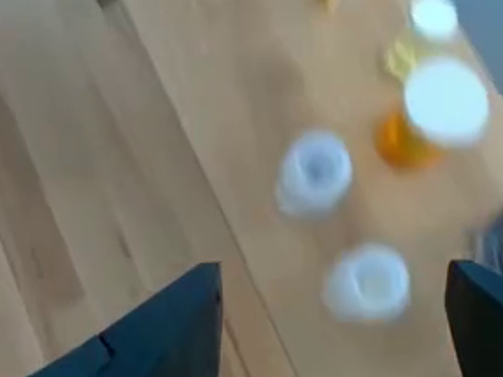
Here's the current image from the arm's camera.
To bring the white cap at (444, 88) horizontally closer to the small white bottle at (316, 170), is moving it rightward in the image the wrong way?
Yes.
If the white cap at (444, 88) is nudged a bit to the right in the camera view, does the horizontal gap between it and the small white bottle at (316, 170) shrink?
No.
